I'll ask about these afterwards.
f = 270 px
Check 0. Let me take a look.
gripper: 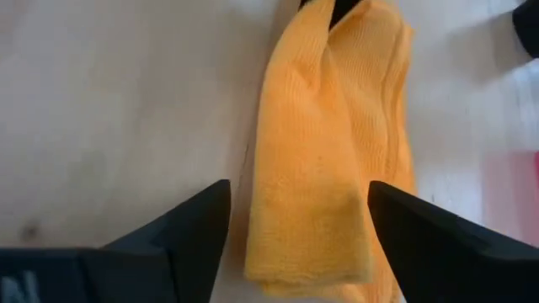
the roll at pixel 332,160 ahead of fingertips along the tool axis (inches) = 0.6
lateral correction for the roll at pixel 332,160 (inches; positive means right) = 0.7
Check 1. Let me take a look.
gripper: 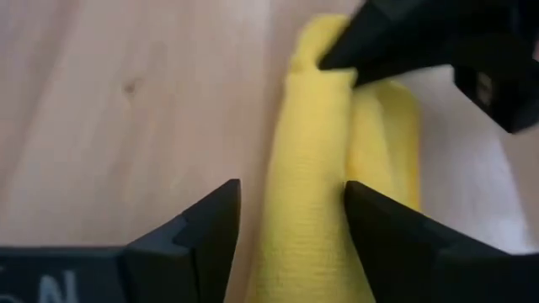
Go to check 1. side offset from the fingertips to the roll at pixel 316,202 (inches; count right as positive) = 0.3
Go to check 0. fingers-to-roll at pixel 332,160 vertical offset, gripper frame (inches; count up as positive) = 0.4
